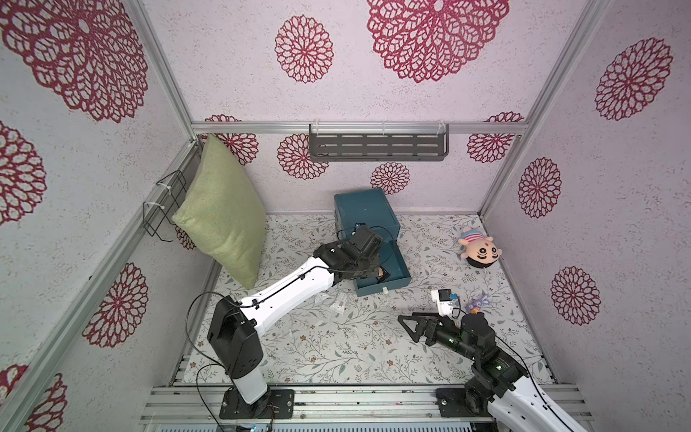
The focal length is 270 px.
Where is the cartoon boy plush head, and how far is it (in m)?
(482, 252), 0.997 m
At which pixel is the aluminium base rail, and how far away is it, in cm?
(414, 404), 76.6 cm
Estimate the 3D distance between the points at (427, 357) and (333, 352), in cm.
29.4
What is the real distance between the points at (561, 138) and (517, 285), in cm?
54.0
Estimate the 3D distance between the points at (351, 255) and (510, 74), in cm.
79.2
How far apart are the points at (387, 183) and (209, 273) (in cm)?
84.2
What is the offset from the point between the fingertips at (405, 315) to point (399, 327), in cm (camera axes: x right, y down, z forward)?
0.9, 7.8, 13.4
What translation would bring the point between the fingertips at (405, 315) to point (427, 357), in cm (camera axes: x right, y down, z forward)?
8.3, 15.0, 7.0
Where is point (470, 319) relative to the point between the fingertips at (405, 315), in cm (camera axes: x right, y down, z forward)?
11.2, -3.7, -15.7
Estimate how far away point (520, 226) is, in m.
1.040
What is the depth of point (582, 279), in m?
0.769
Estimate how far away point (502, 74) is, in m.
0.841
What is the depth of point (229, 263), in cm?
89.3
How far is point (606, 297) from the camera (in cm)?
70.2
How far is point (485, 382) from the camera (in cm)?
58.3
